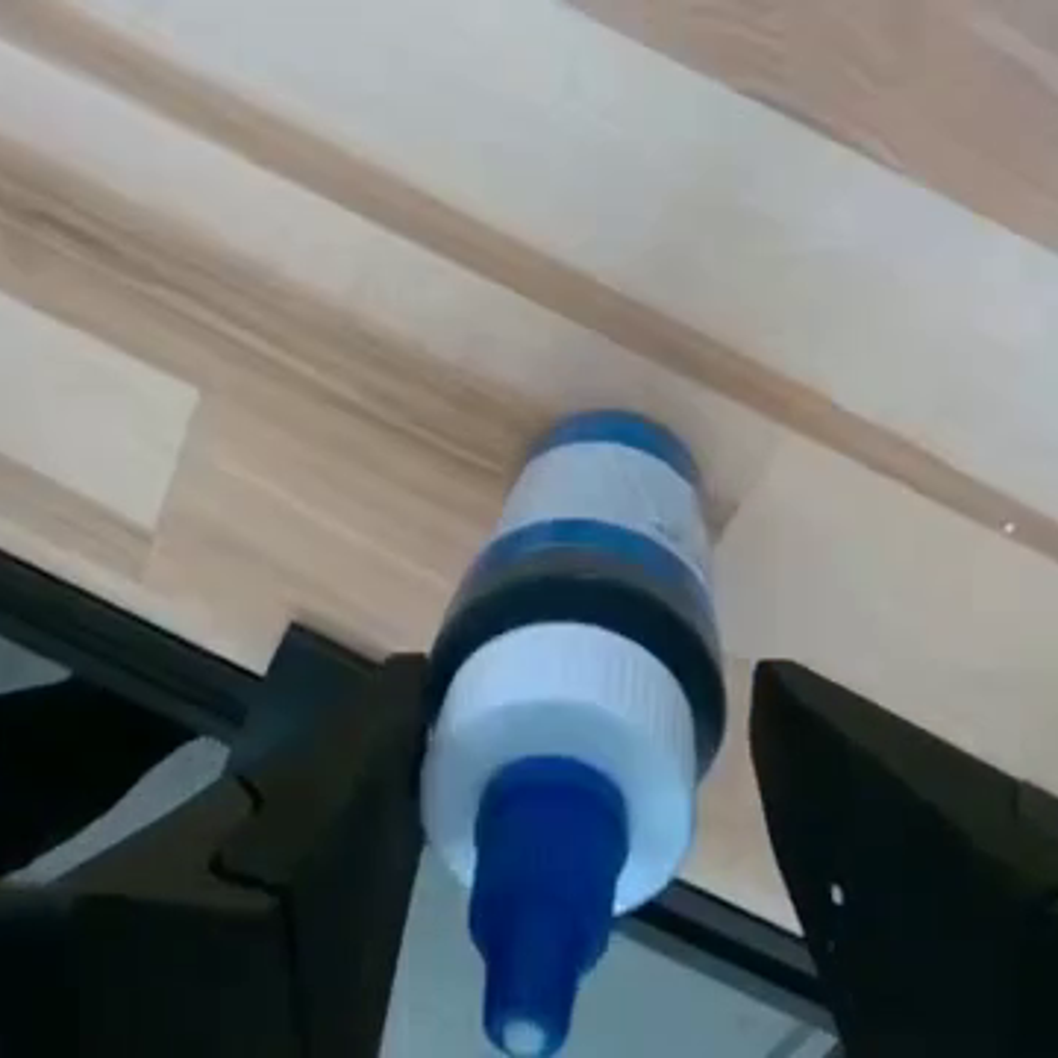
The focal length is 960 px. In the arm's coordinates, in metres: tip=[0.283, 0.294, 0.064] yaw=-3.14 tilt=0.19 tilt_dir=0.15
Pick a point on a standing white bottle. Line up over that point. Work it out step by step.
Standing white bottle: at (577, 692)
Spot straight below the gripper: (596, 696)
Offset right in the image ≈ -0.001 m
Offset up in the image ≈ 0.008 m
Image right, in the arm's axes = (cos(yaw), sin(yaw)) = (cos(-3.14), sin(-3.14)) = (-1.000, -0.002)
Image up, in the arm's axes = (-sin(yaw), cos(yaw)) = (0.002, -1.000)
Move = offset right * image right + offset up * image up = -0.001 * (-1.000, -0.002) + 0.008 * (0.002, -1.000) = (0.001, -0.008) m
Target = tip + move = (0.283, 0.294) + (0.001, -0.008) = (0.284, 0.286) m
Length of the move = sqrt(0.001^2 + (-0.008)^2) = 0.008 m
Lined up before moving (within 0.02 m)? 0.008 < 0.02, so yes
